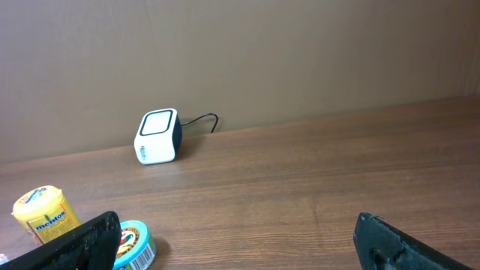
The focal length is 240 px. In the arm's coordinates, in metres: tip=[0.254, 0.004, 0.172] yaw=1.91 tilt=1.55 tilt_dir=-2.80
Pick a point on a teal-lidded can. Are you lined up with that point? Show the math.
Teal-lidded can: pixel (137, 248)
Where the gripper would land, going straight down: below the image
Error right in the image ≈ -0.151 m
Error up in the image ≈ 0.132 m
Image right, in the arm's axes = (cos(yaw), sin(yaw)) = (cos(1.91), sin(1.91)) = (-0.333, 0.943)
Image up, in the arm's axes = (-sin(yaw), cos(yaw)) = (-0.943, -0.333)
Move = error right × image right + error up × image up = -0.151 × (-0.333, 0.943) + 0.132 × (-0.943, -0.333) = (-0.074, -0.186) m
New position = tip + move = (0.254, 0.004) + (-0.074, -0.186) = (0.180, -0.182) m
Length of the move = √((-0.074)² + (-0.186)²) = 0.200 m
Lined up (within 0.02 m)? 0.200 ≥ 0.02, so no
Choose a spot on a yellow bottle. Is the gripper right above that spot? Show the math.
Yellow bottle: pixel (43, 214)
Where the gripper would land, going straight down: below the image
Error right in the image ≈ -0.278 m
Error up in the image ≈ 0.167 m
Image right, in the arm's axes = (cos(yaw), sin(yaw)) = (cos(1.91), sin(1.91)) = (-0.333, 0.943)
Image up, in the arm's axes = (-sin(yaw), cos(yaw)) = (-0.943, -0.333)
Move = error right × image right + error up × image up = -0.278 × (-0.333, 0.943) + 0.167 × (-0.943, -0.333) = (-0.065, -0.318) m
New position = tip + move = (0.254, 0.004) + (-0.065, -0.318) = (0.189, -0.314) m
Length of the move = √((-0.065)² + (-0.318)²) = 0.325 m
Lined up (within 0.02 m)? 0.325 ≥ 0.02, so no
